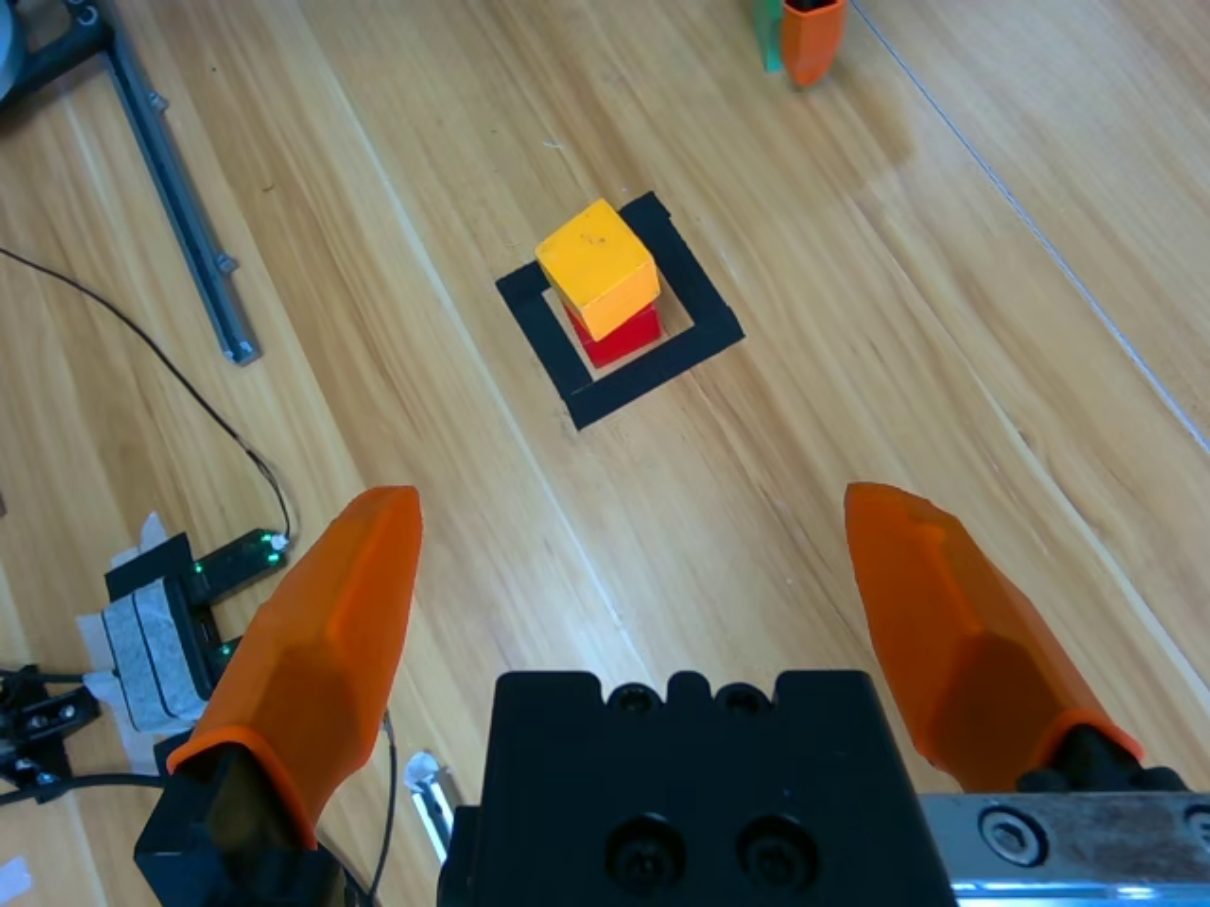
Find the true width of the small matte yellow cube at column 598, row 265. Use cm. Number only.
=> 4.3
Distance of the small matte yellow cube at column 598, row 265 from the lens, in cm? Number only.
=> 32.6
